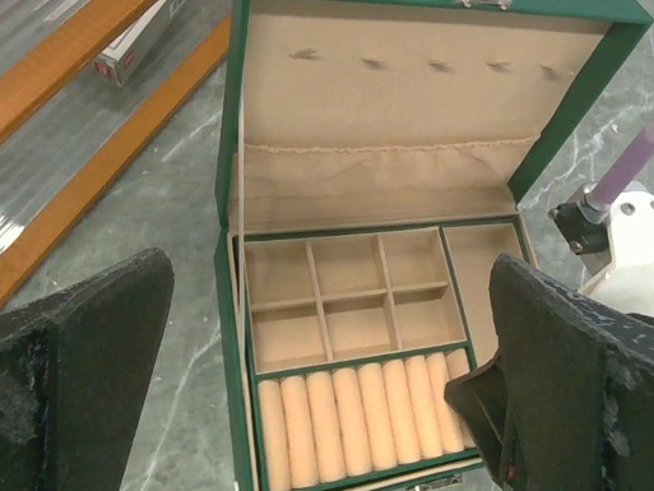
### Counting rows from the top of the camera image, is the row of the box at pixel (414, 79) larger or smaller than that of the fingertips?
Smaller

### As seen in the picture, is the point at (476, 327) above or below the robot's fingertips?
Below

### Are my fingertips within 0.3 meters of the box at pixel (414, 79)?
Yes

